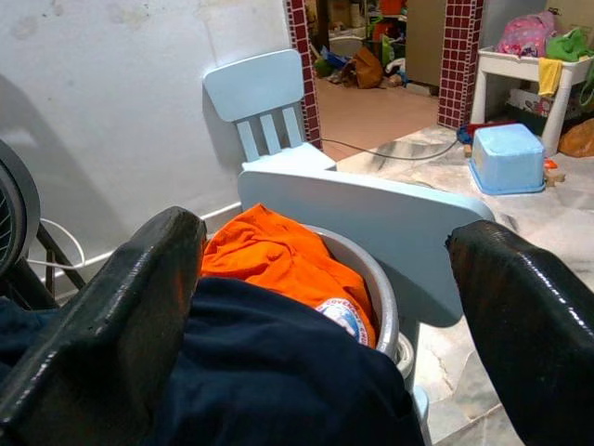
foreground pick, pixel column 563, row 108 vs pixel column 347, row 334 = pixel column 347, row 334
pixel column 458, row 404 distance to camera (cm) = 87.8
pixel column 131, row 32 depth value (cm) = 117.1
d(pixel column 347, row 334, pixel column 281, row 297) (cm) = 7.4
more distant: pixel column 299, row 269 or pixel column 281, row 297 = pixel column 299, row 269
